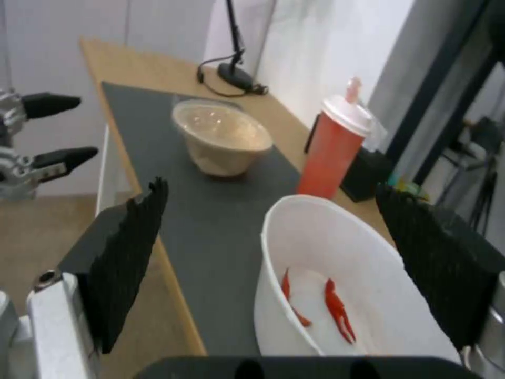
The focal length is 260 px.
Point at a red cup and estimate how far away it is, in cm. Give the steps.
Pixel: (344, 124)
Opposite edges: (312, 142), (355, 155)
Apparent size = sqrt((355 - 312)**2 + (155 - 142)**2) = 45 px
True size ~ 7.1 cm
Depth = focal length * true size / apparent size = 260 * 7.1 / 45 = 41.0 cm
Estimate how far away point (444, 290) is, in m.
0.086
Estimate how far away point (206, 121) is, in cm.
53.8
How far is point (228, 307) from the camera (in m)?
0.335
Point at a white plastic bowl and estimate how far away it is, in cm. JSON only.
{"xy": [313, 237], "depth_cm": 40.0}
